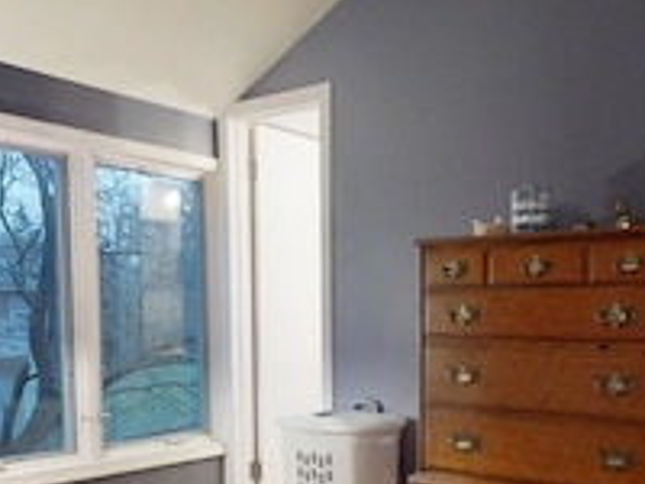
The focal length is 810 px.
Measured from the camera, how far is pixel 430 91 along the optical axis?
319 cm

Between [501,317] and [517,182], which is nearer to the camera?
[501,317]

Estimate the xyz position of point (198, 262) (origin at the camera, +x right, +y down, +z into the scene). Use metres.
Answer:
(-0.51, 0.12, 3.98)

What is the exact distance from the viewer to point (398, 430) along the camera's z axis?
313 centimetres

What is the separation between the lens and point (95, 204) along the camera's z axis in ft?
11.9

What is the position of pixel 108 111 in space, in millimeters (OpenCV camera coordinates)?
(-783, -490, 3666)

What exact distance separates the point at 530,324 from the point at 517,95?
39.1 inches

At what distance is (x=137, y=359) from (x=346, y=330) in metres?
0.95

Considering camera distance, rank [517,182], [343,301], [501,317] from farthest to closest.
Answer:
[343,301] > [517,182] > [501,317]

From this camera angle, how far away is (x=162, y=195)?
393cm

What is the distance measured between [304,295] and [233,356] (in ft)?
1.78

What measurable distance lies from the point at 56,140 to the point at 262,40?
0.88 m

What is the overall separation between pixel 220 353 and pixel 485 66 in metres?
1.80

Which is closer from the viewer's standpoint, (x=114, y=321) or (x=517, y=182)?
(x=517, y=182)

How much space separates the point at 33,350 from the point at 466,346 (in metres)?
1.88

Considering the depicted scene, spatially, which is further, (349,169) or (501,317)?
(349,169)

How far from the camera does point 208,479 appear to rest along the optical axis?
151 inches

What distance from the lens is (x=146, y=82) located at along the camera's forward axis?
12.0 feet

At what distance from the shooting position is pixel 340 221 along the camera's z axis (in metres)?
3.47

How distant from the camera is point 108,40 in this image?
11.2 ft

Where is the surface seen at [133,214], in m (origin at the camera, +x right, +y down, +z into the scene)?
(-0.74, -0.09, 3.83)

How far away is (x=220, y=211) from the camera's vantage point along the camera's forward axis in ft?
13.0

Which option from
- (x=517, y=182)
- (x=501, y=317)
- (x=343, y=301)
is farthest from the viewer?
(x=343, y=301)
